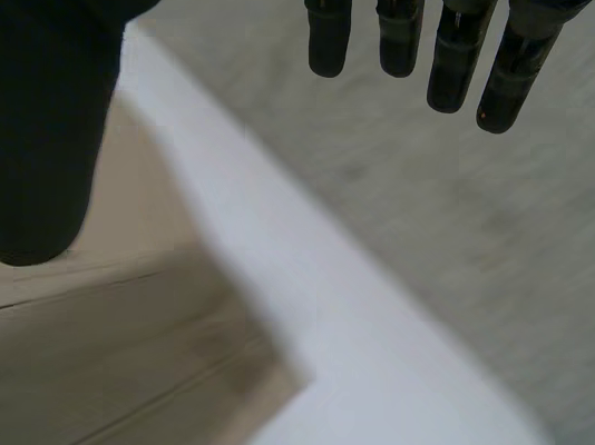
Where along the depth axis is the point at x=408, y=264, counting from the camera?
61.7 centimeters
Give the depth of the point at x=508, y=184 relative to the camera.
55.4 centimeters
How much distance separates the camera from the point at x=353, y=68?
59.2 centimeters
